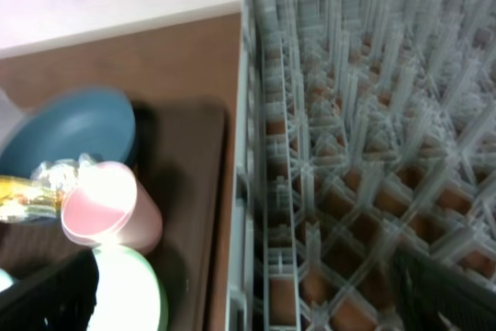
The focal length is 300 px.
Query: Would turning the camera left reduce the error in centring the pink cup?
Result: yes
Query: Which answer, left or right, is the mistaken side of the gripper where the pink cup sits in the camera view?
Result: right
